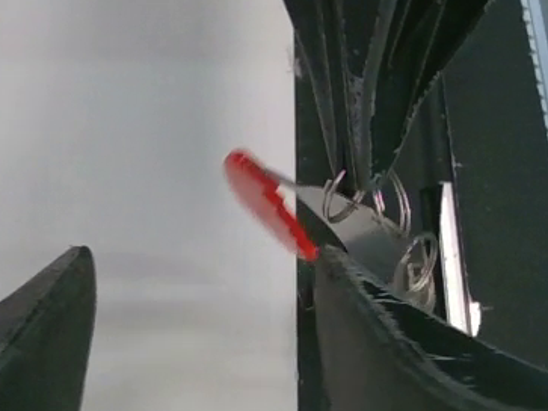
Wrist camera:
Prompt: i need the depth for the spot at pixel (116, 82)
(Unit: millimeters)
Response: 448

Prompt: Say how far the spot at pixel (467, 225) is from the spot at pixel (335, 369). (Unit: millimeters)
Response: 284

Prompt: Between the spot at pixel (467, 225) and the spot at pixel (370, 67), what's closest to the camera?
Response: spot at pixel (370, 67)

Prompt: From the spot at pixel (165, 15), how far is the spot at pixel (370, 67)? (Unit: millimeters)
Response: 343

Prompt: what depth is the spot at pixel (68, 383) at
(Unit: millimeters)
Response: 118

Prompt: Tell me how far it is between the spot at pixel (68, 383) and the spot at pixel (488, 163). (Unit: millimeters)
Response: 336

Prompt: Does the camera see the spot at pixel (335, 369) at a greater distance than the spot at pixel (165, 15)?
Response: No

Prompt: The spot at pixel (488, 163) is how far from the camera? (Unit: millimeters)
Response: 404

